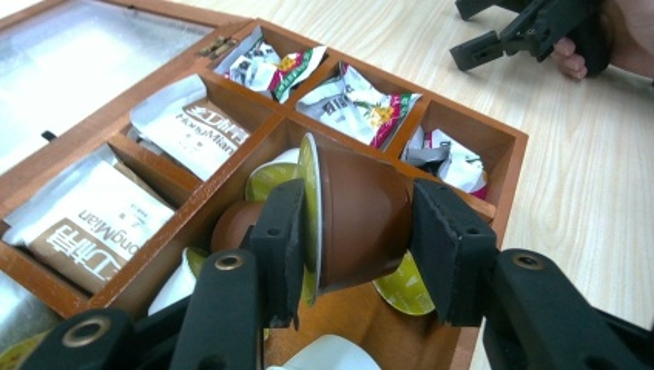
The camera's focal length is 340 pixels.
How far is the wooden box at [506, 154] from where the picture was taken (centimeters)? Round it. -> 20 cm
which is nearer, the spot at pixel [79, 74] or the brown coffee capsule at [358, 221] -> The brown coffee capsule at [358, 221]
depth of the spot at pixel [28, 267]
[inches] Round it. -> 5 in
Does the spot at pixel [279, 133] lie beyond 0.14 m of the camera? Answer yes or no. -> Yes
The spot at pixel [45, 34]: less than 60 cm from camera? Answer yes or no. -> Yes
